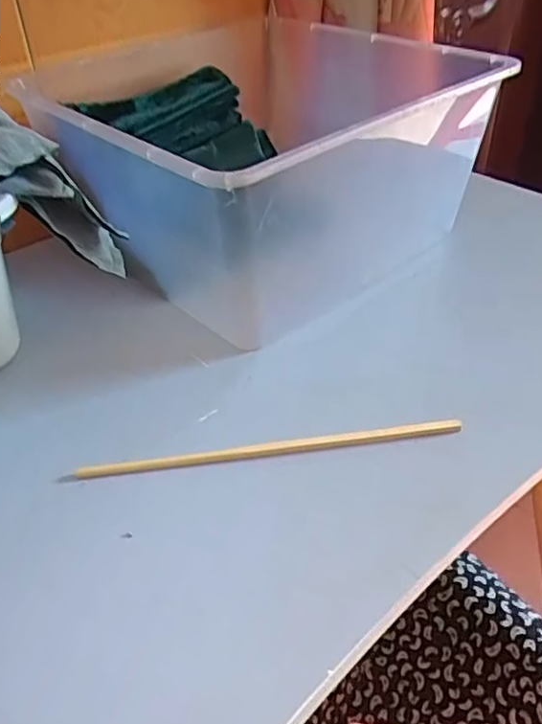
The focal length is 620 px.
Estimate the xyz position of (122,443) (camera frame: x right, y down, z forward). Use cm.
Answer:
(-9.2, 5.1, 38.3)

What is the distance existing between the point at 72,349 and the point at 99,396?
0.054 meters

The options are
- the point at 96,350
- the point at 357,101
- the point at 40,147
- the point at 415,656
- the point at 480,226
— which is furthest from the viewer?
the point at 357,101

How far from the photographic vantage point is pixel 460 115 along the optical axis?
1.523 feet

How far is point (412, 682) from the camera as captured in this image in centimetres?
49.6

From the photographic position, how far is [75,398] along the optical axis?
411 millimetres

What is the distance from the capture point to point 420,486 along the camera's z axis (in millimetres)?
649

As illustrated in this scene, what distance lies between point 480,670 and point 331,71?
0.566 m

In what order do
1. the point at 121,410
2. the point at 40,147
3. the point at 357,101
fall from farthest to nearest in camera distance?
1. the point at 357,101
2. the point at 121,410
3. the point at 40,147

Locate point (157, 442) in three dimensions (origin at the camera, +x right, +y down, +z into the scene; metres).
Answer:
(-0.069, 0.049, 0.377)

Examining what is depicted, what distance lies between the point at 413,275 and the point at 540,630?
0.298m

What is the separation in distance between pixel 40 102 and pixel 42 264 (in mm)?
131

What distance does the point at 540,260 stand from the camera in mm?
593

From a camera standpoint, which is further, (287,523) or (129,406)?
(287,523)

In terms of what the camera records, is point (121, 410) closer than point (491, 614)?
Yes

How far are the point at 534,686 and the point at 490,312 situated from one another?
0.326 metres

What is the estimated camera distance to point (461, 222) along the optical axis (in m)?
0.566

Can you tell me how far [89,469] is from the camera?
35.3 centimetres

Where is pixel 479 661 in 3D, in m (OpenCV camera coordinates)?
(0.158, 0.228, 0.471)

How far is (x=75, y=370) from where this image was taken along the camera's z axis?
0.432m

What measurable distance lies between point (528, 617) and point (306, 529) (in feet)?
0.738

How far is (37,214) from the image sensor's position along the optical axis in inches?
15.49

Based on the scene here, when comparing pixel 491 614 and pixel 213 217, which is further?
pixel 491 614
